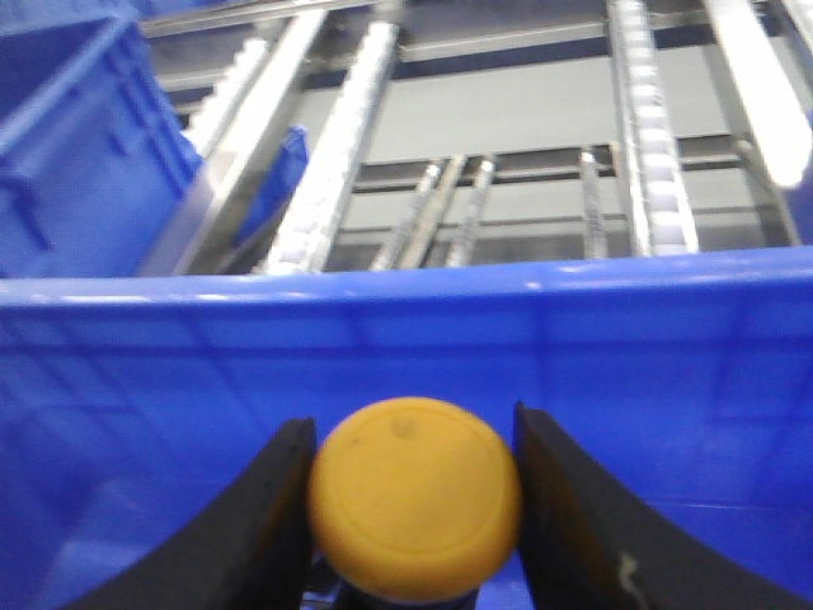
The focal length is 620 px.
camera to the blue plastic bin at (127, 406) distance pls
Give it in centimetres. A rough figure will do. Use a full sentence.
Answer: Measured from the camera, the blue plastic bin at (127, 406) is 32 cm away.
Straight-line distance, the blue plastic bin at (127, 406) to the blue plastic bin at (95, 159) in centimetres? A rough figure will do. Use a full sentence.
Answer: Taking depth into account, the blue plastic bin at (127, 406) and the blue plastic bin at (95, 159) are 24 cm apart.
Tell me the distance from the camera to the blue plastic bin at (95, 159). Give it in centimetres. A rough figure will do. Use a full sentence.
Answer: The estimated depth of the blue plastic bin at (95, 159) from the camera is 47 cm.
